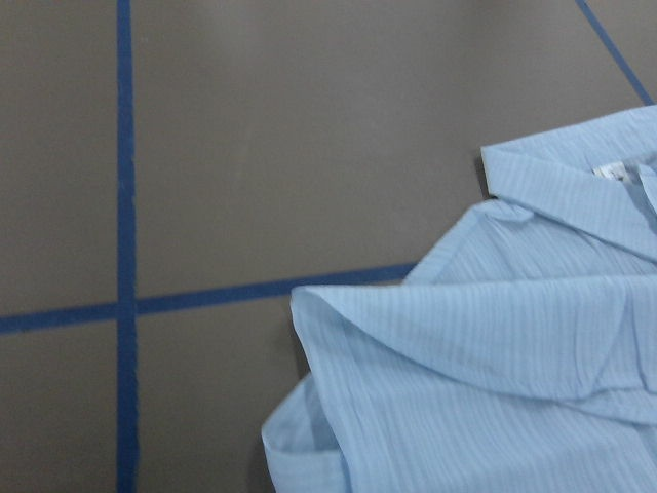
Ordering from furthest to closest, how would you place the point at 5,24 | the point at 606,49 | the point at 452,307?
the point at 606,49 → the point at 5,24 → the point at 452,307

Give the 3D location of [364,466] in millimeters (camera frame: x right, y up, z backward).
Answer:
(16, -100, -219)

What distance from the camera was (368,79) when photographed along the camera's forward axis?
1.155 feet

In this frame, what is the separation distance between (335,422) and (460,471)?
6.4cm

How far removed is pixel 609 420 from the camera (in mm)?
248

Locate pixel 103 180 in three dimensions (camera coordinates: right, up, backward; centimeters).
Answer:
(-13.4, 4.1, -28.3)

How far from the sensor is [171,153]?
29.8 cm

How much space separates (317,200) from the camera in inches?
11.66

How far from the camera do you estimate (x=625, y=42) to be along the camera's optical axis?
41.5cm

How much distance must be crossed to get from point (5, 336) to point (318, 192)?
0.184 m

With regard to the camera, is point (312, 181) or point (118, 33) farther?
point (118, 33)

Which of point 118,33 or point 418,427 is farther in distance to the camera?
point 118,33

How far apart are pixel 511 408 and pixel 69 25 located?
38.1 cm

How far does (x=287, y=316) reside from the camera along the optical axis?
0.258 meters

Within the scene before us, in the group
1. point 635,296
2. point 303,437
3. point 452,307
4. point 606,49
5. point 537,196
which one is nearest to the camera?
point 303,437

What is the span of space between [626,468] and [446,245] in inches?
5.76

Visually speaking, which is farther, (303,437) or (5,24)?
(5,24)

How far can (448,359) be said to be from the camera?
0.247m

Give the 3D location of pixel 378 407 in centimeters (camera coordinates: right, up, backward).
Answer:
(2.4, -7.7, -23.4)

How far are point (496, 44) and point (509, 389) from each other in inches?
11.14

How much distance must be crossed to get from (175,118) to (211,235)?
91 millimetres

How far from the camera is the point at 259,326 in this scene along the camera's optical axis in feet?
0.831

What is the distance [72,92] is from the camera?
311 mm
